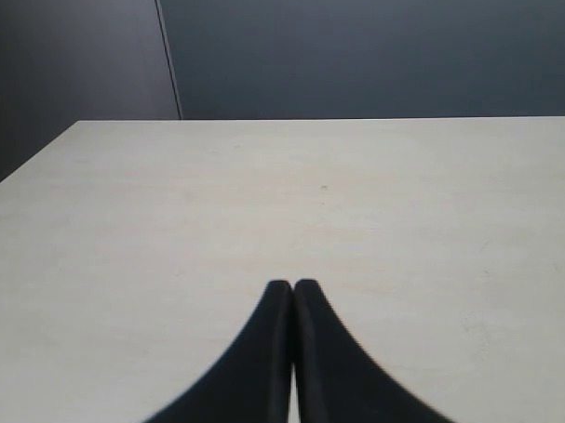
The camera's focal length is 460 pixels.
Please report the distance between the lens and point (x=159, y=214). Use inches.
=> 20.1 inches
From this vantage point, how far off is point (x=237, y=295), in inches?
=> 15.6 inches
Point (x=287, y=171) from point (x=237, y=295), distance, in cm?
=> 22.2 centimeters
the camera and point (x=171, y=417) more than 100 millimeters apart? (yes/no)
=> no
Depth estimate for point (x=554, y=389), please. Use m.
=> 0.307 meters
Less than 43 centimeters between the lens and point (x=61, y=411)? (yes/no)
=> yes
